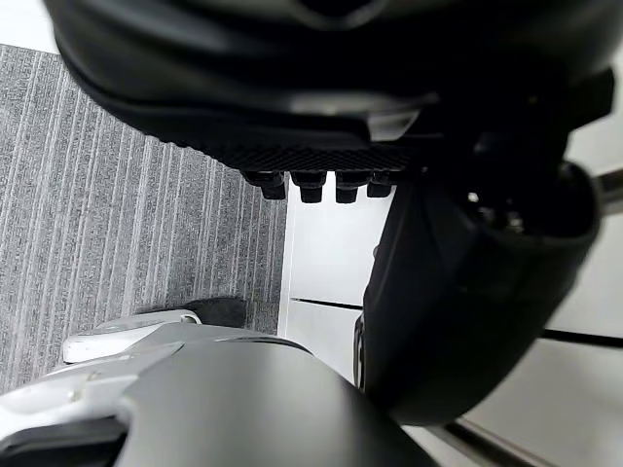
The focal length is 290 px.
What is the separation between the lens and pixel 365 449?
5.9 centimetres

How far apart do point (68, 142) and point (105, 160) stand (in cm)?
6.6

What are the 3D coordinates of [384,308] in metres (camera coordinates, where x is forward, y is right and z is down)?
(0.063, 0.013, 0.013)

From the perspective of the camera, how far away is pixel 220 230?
22.28 inches

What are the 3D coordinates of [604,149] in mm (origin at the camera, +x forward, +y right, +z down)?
(105, 102, -36)

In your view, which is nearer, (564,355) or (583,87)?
(583,87)

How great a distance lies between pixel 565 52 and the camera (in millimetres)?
41

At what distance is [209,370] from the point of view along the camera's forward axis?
0.077 meters

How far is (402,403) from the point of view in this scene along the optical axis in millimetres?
65

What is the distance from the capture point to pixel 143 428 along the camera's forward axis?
56 mm

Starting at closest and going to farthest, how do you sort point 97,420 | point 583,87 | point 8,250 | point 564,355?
point 583,87 → point 97,420 → point 564,355 → point 8,250

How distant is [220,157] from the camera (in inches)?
2.84

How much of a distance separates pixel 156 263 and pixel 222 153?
1.780ft

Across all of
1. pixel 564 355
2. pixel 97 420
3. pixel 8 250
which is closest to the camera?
pixel 97 420

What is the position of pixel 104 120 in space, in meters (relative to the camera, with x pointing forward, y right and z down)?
(0.534, -0.411, -0.237)

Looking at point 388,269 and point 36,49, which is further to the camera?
point 36,49

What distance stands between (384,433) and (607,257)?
98mm

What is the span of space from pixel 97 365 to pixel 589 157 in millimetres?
185

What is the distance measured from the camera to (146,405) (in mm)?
63

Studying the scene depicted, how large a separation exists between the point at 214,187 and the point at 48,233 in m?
0.283

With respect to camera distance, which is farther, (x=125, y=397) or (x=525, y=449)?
(x=525, y=449)

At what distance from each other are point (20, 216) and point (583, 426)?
71.8 cm

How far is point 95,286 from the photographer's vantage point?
1.625 feet
